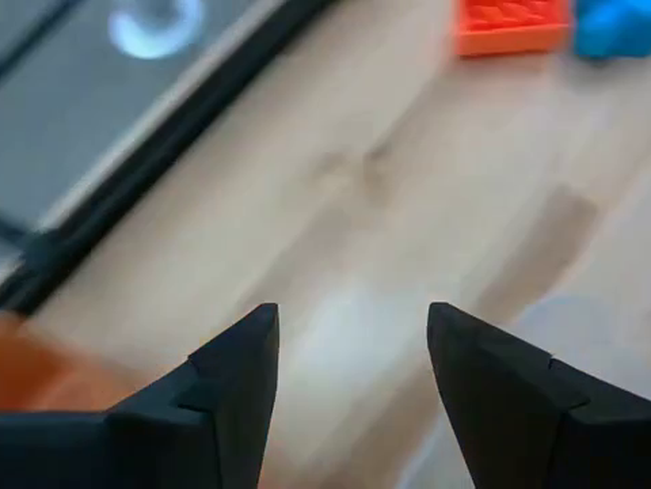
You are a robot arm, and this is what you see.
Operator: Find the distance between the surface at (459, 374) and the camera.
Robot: That's 8.9 cm.
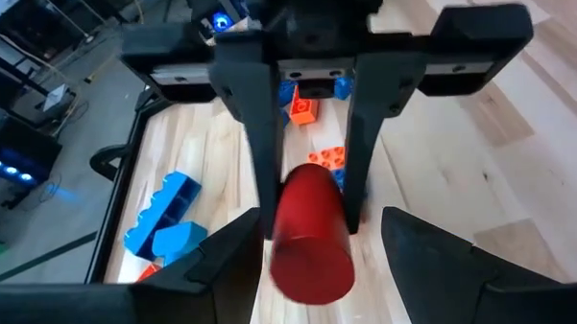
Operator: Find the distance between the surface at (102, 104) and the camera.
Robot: That's 334.3 cm.
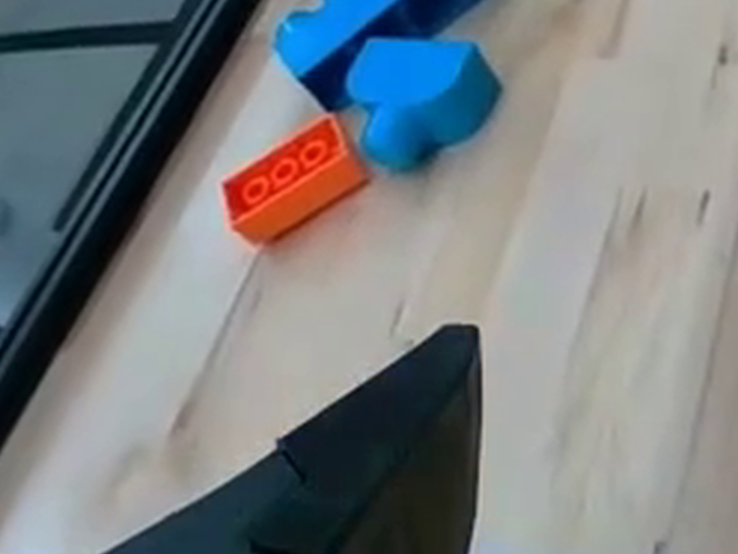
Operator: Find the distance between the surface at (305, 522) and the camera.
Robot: That's 6.7 cm.
